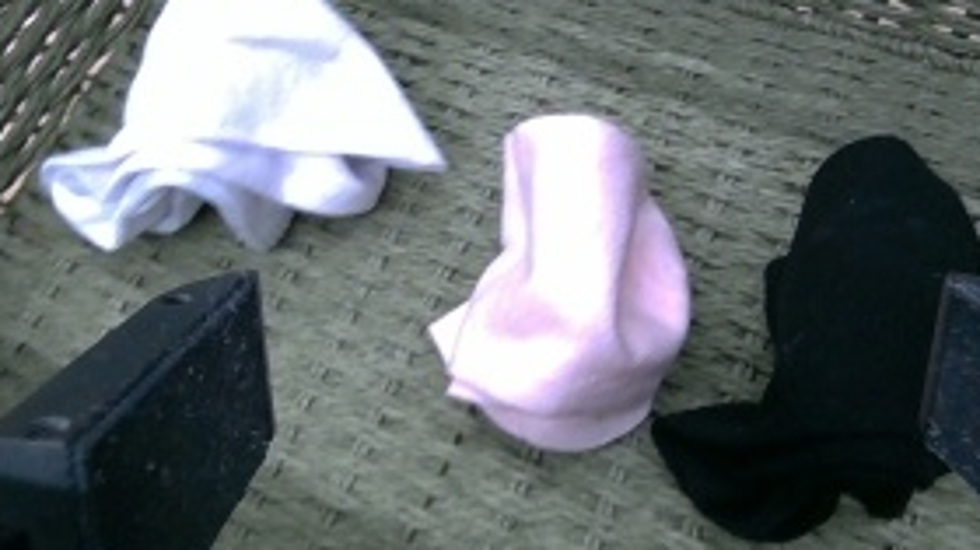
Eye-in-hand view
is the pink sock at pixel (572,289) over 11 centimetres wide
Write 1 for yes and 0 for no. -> 0
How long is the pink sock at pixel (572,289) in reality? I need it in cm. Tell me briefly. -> The estimated length of the pink sock at pixel (572,289) is 8.8 centimetres.
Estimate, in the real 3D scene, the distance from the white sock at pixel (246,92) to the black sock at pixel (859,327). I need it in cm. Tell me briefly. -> The white sock at pixel (246,92) and the black sock at pixel (859,327) are 17.6 centimetres apart.
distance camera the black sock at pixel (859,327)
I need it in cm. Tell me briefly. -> The black sock at pixel (859,327) is at a depth of 17.3 centimetres.
